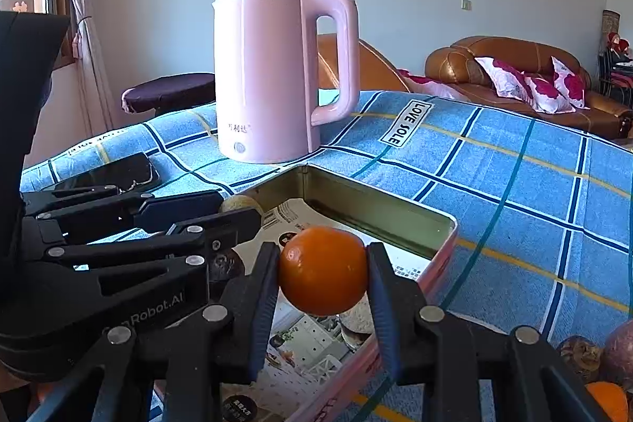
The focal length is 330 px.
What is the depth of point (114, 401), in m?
0.041
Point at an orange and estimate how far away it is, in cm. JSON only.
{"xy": [322, 271], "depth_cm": 10.1}
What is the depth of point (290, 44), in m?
0.348
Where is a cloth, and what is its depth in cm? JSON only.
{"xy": [546, 200], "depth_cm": 27.3}
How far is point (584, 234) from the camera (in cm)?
22.7
